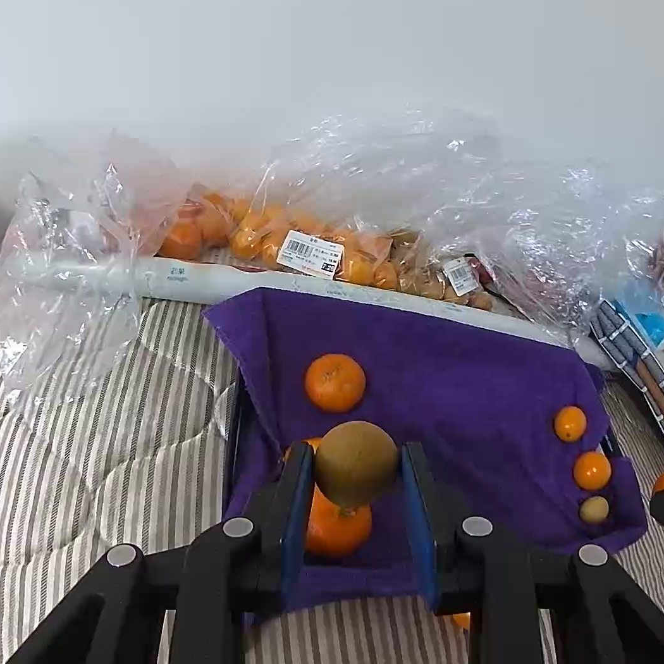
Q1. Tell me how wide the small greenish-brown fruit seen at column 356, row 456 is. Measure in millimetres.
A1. About 27 millimetres, judging by the image.

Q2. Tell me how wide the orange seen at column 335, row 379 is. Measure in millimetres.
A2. About 41 millimetres, judging by the image.

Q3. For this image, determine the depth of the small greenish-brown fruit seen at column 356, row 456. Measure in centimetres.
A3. Roughly 10.9 centimetres from the viewpoint.

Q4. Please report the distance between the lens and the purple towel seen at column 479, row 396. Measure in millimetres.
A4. About 321 millimetres.

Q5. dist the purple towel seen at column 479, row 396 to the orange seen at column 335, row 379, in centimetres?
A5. The distance is about 13.8 centimetres.

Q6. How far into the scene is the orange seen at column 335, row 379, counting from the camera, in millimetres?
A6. The depth is 257 millimetres.

